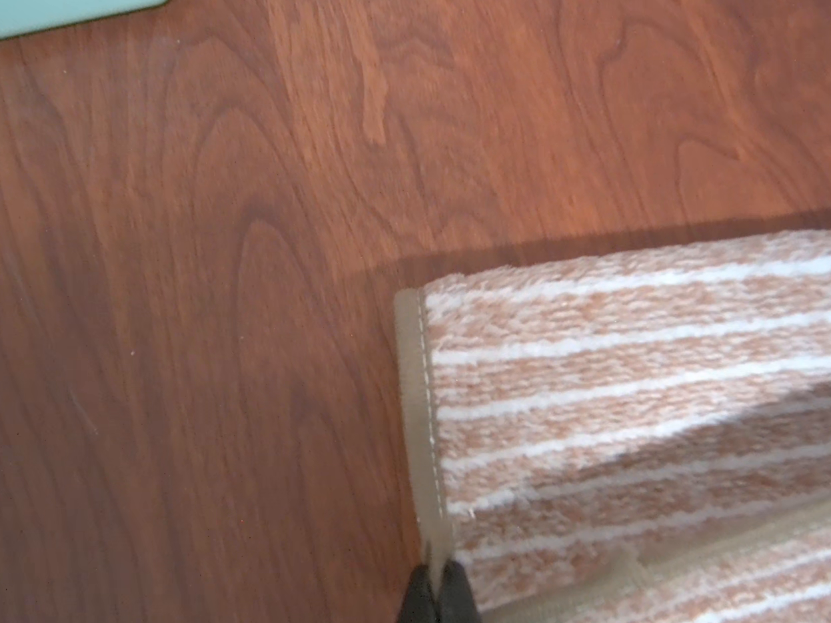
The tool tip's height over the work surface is 3.6 centimeters.
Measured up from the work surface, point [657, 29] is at 0.0 centimeters.
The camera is 13.8 centimeters above the work surface.
